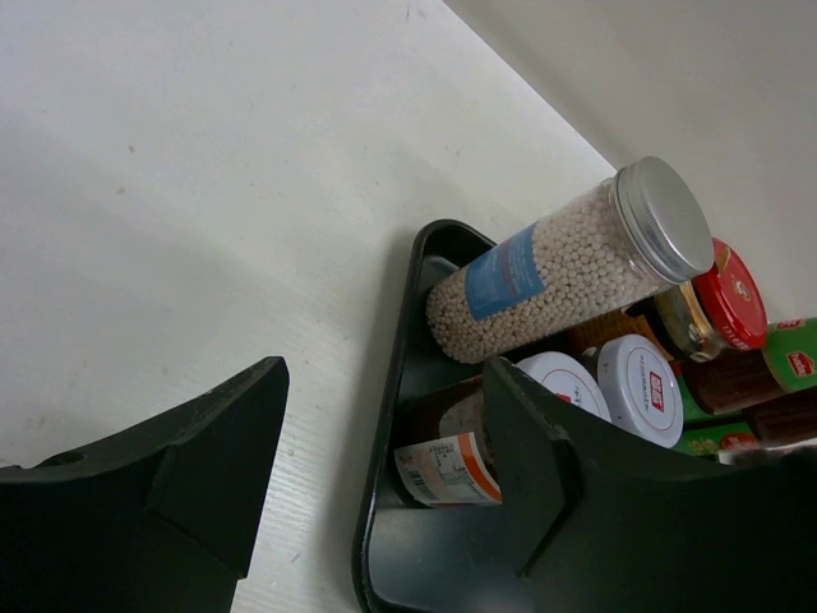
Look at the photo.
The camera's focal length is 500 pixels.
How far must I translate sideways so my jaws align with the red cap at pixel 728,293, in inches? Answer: Right by 7.0 inches.
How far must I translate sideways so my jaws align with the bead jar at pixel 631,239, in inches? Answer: Right by 4.0 inches.
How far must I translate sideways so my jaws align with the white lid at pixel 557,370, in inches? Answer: Right by 2.9 inches.
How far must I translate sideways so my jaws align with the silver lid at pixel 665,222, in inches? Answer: Right by 4.5 inches.
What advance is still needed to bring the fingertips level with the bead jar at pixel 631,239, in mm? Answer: 74 millimeters.
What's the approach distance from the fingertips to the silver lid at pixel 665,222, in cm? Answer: 7.7 centimeters.
